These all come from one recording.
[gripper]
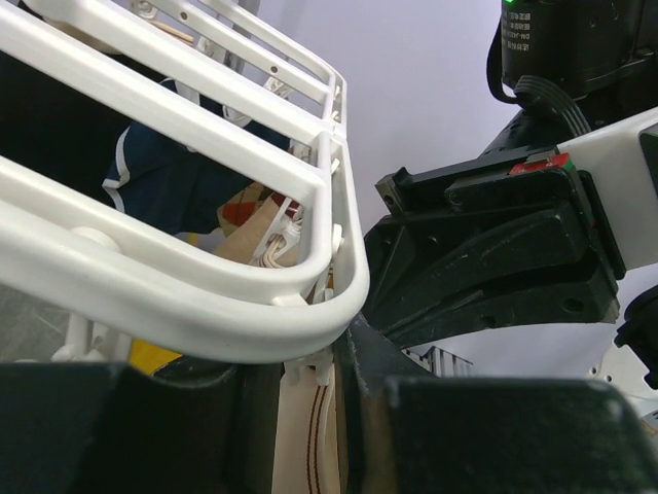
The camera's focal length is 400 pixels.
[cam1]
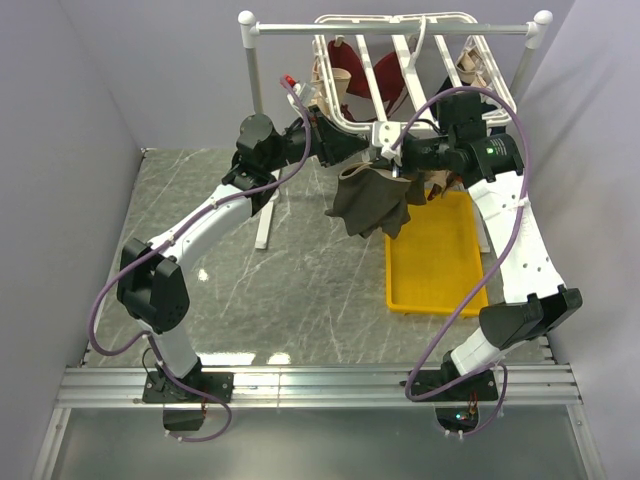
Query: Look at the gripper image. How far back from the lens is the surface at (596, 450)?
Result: roughly 37mm
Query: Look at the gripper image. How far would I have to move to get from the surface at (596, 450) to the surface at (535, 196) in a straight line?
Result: roughly 123mm
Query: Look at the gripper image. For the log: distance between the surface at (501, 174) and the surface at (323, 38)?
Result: roughly 491mm
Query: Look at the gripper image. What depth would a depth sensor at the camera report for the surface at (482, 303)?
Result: roughly 161mm
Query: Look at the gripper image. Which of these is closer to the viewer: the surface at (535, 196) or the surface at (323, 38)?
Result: the surface at (535, 196)
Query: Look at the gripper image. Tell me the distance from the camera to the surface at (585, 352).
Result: roughly 761mm
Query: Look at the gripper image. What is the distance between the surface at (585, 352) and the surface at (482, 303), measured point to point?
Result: roughly 759mm
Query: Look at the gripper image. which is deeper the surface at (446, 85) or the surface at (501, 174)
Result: the surface at (446, 85)
